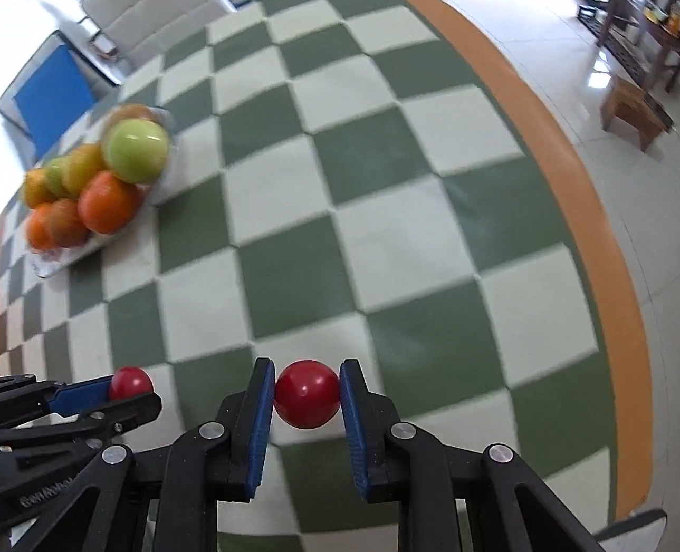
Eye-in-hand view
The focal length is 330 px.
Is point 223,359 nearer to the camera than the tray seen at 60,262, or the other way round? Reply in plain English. Of the tray seen at 60,262 and point 223,359, the one in front from the camera's view is point 223,359.
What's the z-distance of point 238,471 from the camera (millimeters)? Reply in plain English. The estimated depth of point 238,471 from the camera is 61 mm.
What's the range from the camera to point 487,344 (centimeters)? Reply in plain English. From the viewpoint of this photo, point 487,344 is 18.7 cm away.
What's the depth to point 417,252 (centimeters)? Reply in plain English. From where the picture was taken, point 417,252 is about 20.9 cm away.
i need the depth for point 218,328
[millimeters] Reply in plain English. The depth of point 218,328 is 228 mm.
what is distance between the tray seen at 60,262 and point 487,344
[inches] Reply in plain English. From the tray seen at 60,262 to point 487,344 it is 16.8 in.
